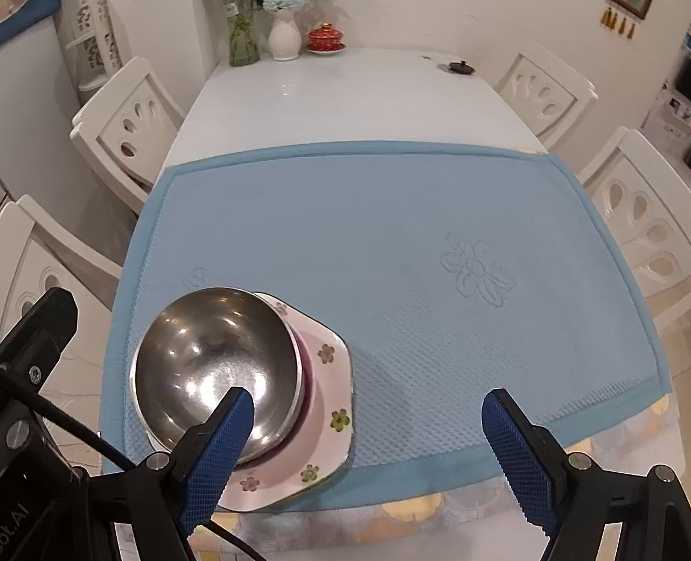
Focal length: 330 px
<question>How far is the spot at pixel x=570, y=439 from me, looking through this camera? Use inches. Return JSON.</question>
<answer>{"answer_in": 10.2}</answer>
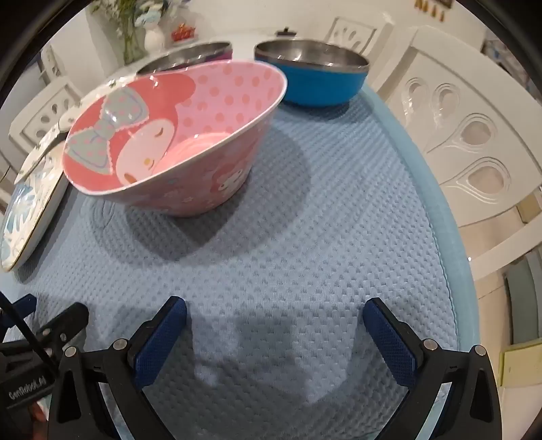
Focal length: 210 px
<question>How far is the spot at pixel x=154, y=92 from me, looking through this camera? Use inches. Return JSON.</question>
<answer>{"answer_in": 4.7}</answer>
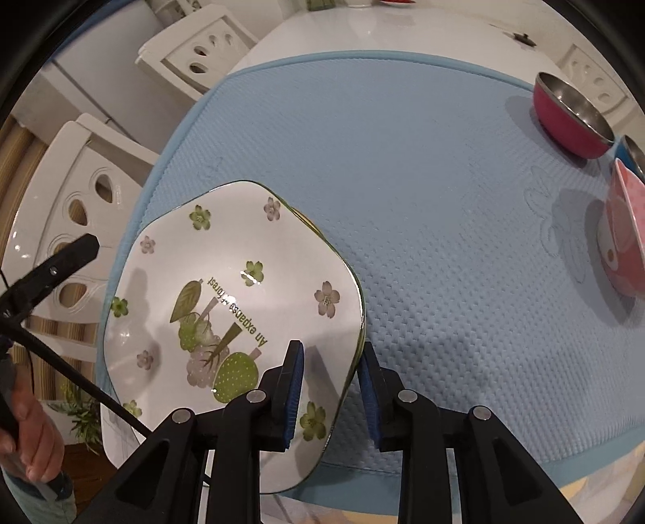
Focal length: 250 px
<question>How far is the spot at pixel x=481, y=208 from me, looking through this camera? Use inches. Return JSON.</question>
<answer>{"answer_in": 5.7}</answer>
